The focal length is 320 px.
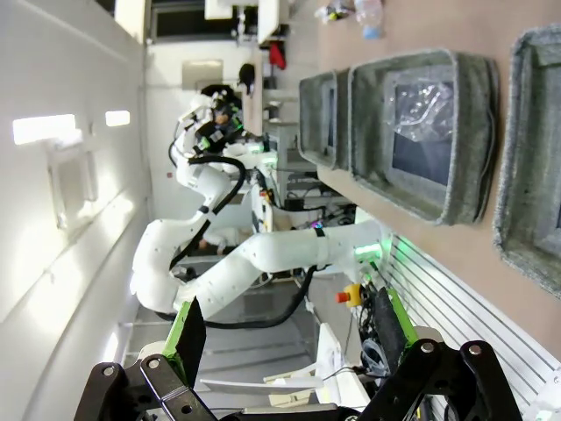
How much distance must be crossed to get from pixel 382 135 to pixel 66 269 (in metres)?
2.770

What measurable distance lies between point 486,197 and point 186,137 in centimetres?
77.0

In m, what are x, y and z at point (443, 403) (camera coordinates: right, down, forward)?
(0.394, 0.444, 0.615)

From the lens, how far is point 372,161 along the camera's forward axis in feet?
1.969

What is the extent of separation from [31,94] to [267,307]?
3.845 m

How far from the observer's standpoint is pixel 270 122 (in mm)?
2559

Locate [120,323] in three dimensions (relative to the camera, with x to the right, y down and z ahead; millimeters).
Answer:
(-1951, 1288, 3487)

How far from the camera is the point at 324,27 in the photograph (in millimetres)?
853

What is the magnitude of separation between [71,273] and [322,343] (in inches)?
93.95

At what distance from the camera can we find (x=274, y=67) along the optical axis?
14.589 feet

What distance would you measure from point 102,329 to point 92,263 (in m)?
0.716

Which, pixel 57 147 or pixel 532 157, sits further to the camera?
pixel 57 147

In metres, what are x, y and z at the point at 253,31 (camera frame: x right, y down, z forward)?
(-0.390, -2.843, 4.327)

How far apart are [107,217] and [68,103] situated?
1457mm

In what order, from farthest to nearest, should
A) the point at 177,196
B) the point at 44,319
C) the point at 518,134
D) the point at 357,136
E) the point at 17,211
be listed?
the point at 177,196, the point at 44,319, the point at 17,211, the point at 357,136, the point at 518,134

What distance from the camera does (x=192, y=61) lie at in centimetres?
509.0

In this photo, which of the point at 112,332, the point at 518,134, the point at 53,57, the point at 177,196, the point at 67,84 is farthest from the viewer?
the point at 177,196

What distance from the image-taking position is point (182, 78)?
5.139m

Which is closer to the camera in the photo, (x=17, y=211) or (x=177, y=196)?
(x=17, y=211)

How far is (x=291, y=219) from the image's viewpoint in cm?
268.1

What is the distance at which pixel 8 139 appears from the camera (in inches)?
61.11

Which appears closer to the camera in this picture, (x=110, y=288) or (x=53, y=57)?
(x=53, y=57)

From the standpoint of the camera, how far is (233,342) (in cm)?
388.9
